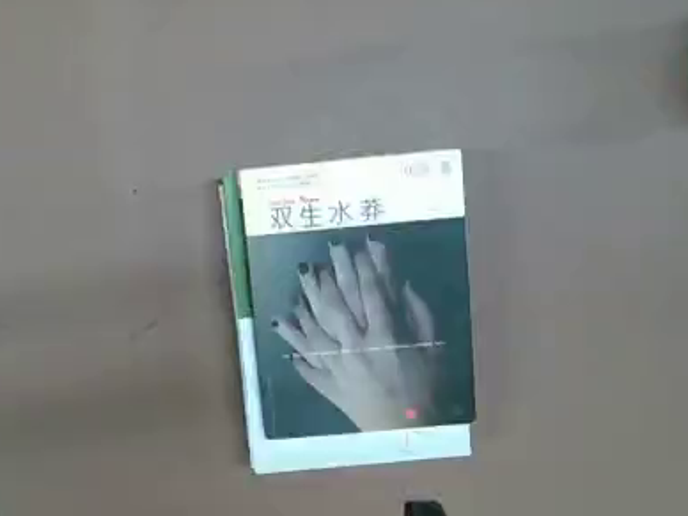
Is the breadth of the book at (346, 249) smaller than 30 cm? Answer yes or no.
Yes.

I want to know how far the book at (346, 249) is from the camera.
519 mm.

